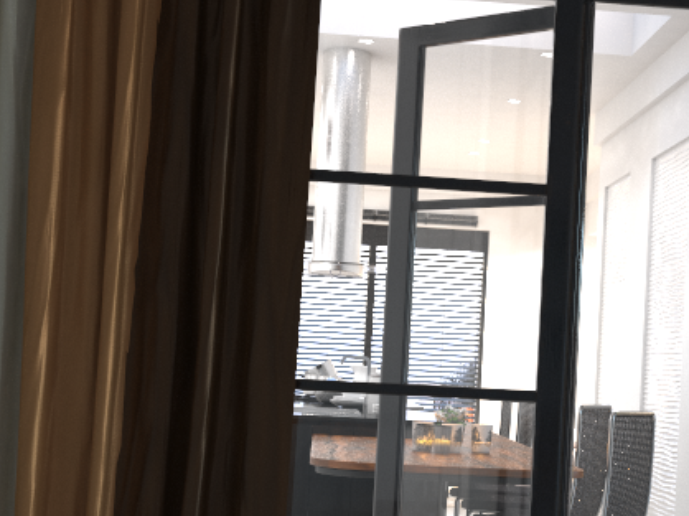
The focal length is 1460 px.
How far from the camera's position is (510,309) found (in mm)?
3595

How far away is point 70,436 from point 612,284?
8655 mm

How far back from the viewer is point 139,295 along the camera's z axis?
3286 mm

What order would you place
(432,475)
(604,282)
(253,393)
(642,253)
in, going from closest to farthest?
(253,393) < (432,475) < (642,253) < (604,282)

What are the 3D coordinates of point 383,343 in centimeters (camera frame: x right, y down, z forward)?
(10, 21, 358)

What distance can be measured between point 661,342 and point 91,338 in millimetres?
6934

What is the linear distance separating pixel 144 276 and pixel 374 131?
71 centimetres

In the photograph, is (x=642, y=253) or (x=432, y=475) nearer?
(x=432, y=475)

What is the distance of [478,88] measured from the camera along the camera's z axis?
11.9 ft

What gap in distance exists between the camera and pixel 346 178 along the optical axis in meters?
3.61

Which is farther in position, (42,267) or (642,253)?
(642,253)

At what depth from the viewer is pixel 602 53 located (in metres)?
9.90

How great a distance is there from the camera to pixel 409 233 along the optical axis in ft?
11.8

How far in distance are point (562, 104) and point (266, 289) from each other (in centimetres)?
94

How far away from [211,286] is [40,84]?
587mm

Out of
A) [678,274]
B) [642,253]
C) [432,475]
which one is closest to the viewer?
[432,475]

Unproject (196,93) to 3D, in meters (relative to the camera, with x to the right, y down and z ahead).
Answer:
(-0.33, -0.37, 3.31)

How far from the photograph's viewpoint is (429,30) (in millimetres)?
3642

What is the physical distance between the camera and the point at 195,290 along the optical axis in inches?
130

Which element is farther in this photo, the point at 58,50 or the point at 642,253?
the point at 642,253

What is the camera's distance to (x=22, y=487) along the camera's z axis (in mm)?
3179

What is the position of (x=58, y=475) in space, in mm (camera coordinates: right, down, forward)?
(-623, 477, 3244)

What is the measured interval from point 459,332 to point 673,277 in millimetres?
6154
